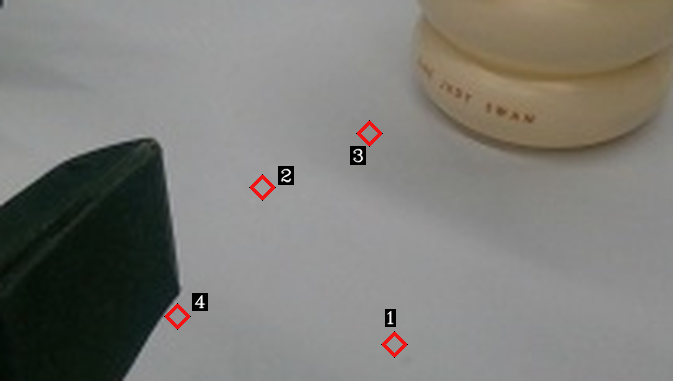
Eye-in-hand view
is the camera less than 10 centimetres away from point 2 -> no
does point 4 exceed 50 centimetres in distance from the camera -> no
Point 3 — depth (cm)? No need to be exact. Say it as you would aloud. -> twenty-six centimetres
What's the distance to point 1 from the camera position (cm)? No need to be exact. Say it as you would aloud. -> nineteen centimetres
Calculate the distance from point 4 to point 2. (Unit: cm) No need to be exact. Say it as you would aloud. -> six centimetres
